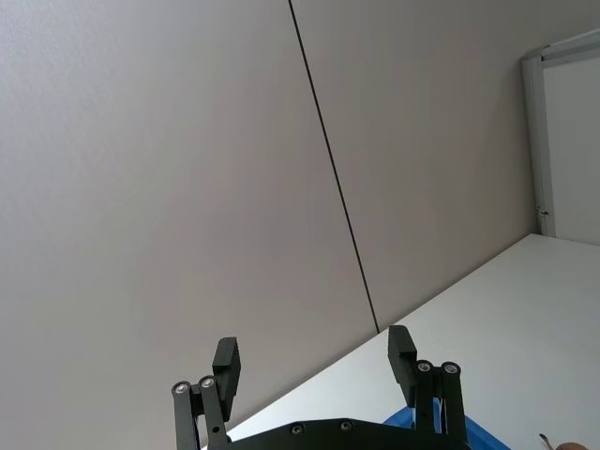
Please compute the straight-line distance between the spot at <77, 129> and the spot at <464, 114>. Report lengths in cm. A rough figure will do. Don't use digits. fifty-nine centimetres
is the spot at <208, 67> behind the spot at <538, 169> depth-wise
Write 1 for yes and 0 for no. 0
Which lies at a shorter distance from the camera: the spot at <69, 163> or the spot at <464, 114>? the spot at <69, 163>
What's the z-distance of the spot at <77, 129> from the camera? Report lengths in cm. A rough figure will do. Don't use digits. thirty-nine centimetres
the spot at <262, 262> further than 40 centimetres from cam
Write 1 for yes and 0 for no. 1
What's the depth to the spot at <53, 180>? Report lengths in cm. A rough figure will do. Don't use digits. thirty-nine centimetres
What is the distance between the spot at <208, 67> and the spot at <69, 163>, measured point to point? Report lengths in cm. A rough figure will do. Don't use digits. nineteen centimetres
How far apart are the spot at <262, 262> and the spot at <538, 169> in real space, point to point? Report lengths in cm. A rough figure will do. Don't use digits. fifty-seven centimetres
